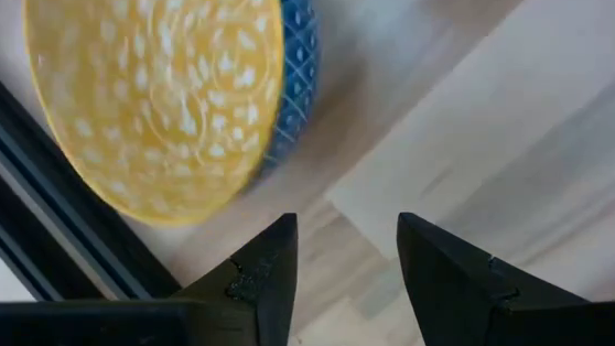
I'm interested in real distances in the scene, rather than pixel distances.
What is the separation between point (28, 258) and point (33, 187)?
5.1 centimetres

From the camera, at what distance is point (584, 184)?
14.3cm

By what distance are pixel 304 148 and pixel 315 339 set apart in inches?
4.24

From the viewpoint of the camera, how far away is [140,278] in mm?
215

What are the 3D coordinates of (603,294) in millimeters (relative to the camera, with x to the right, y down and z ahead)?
(126, 52, 148)

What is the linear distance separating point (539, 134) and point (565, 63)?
0.097 ft

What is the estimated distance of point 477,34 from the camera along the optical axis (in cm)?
14.7

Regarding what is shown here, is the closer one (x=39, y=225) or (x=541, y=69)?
(x=541, y=69)

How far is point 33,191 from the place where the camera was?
216 mm

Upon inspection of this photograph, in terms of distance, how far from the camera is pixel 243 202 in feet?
0.66

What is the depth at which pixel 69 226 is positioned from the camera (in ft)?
0.71

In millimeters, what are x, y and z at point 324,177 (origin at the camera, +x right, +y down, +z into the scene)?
(9, 2, 182)

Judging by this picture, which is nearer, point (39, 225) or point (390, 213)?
point (390, 213)

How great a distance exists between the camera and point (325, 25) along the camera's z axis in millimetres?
168

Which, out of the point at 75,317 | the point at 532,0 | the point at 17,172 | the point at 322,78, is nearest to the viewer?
the point at 75,317

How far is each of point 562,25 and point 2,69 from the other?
0.32 metres

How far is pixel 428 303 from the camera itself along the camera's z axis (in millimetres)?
83

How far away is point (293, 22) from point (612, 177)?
5.48 inches

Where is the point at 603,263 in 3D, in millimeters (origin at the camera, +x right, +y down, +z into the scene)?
(124, 38, 146)

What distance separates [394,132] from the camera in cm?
16.6

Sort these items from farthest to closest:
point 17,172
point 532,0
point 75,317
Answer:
point 17,172 → point 532,0 → point 75,317

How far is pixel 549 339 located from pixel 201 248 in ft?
0.64

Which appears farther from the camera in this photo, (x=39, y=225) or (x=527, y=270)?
(x=39, y=225)
